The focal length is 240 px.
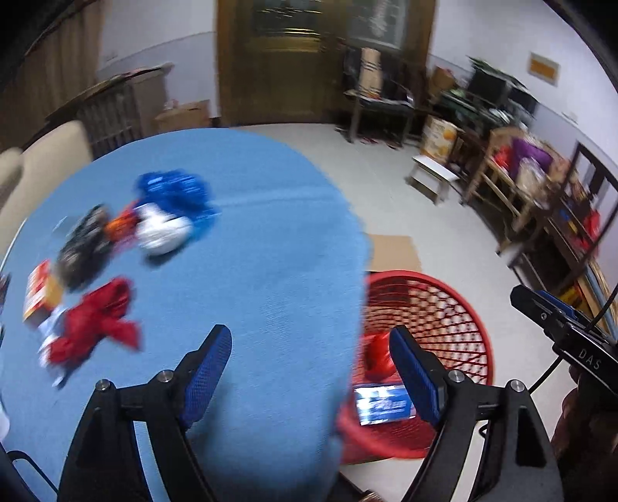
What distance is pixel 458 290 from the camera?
0.952 meters

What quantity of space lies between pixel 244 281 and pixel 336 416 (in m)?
0.142

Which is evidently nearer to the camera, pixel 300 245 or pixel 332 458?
pixel 332 458

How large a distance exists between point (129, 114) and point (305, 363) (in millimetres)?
2125

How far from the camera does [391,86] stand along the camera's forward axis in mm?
1800

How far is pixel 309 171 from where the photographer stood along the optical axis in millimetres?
355

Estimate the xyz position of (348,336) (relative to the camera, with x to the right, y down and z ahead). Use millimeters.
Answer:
(34, 59, 188)

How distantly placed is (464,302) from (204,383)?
32.1 centimetres

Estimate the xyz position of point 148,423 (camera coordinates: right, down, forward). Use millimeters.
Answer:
(-46, 45, 45)

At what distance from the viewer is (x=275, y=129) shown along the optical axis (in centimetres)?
204.2

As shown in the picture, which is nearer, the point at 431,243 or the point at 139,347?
the point at 139,347

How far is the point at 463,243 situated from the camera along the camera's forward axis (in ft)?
3.812

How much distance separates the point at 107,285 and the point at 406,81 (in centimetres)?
277.6

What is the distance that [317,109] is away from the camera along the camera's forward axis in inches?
82.62

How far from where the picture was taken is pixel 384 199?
1.355 meters

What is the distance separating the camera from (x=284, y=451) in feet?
0.417

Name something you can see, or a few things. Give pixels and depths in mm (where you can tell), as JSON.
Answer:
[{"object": "blue-clothed table", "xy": [251, 251], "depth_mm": 240}, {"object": "small orange box", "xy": [41, 290]}, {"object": "crumpled red bag", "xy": [93, 324]}, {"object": "white wad", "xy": [162, 232], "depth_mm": 207}, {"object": "blue bag", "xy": [174, 193], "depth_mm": 234}, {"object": "black bag", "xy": [83, 247]}]

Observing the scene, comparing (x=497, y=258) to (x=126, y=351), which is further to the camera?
(x=497, y=258)
